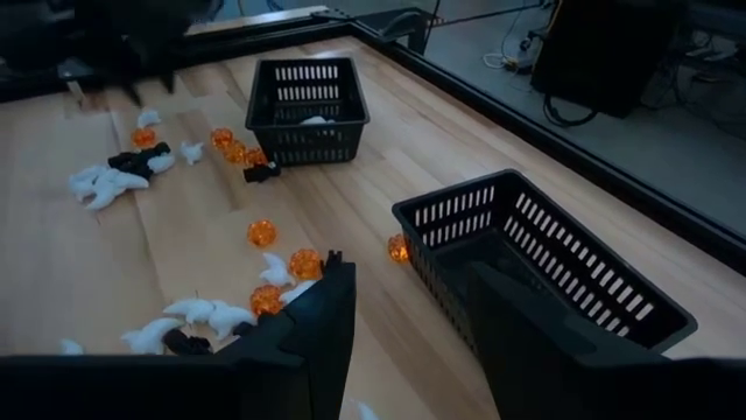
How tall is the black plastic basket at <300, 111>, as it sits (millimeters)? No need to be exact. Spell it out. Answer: Fifty-eight millimetres
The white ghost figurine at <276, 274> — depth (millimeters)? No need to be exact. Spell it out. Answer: Two hundred seventy-five millimetres
